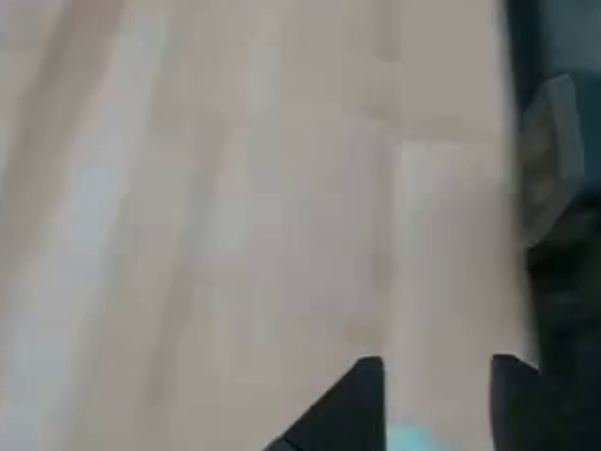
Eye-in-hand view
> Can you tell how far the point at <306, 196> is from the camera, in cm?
About 21.8 cm
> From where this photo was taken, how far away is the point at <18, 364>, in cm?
About 19.2 cm
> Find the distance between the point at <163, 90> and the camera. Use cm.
About 24.8 cm
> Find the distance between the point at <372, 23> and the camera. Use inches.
About 10.3 in
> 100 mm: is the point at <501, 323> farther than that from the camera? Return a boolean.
True
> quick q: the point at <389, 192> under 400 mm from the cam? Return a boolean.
True
